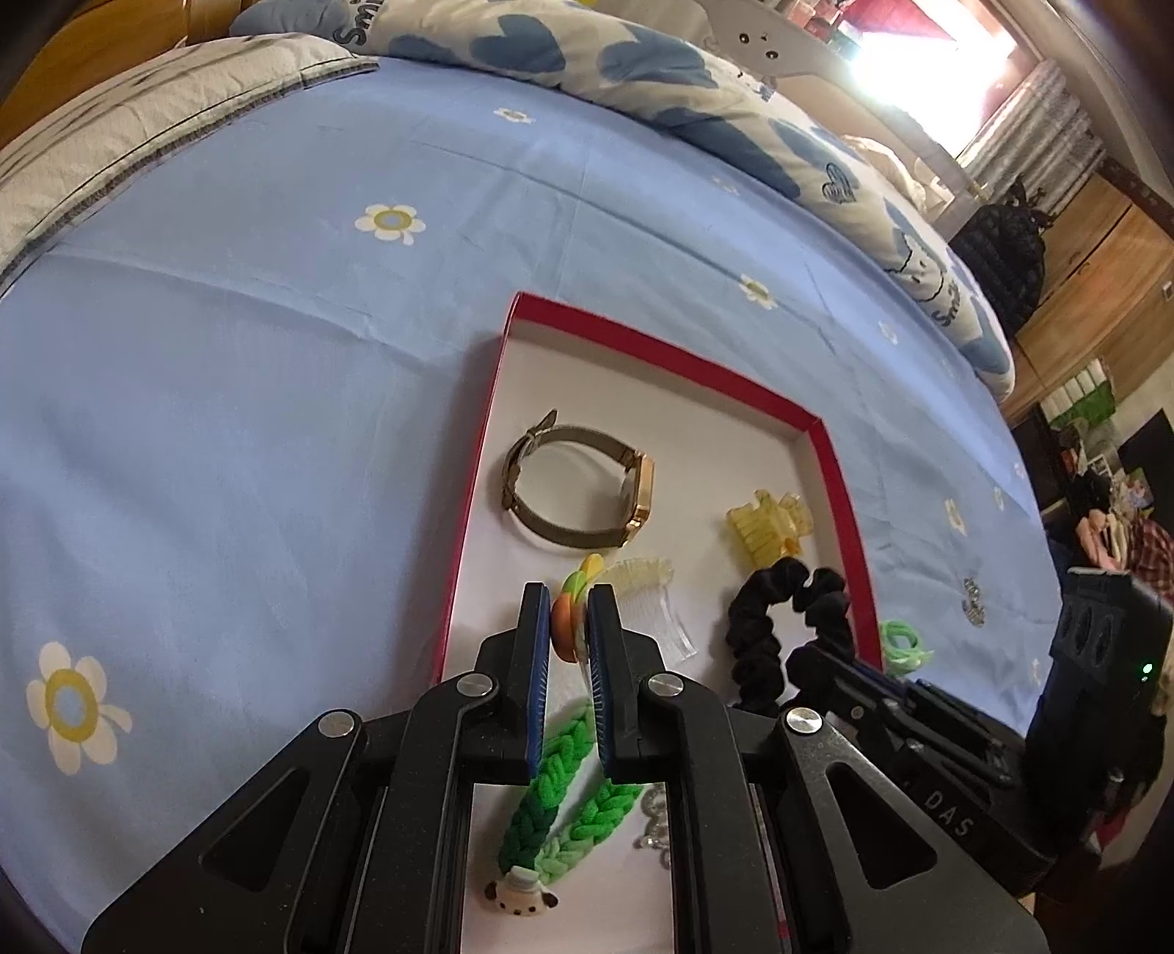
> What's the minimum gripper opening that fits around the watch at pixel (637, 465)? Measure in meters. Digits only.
0.061
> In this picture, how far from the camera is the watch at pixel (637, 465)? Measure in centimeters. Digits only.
18.6
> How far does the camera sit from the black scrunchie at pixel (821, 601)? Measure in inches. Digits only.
6.6
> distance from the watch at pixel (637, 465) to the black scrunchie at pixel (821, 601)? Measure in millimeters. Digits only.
100
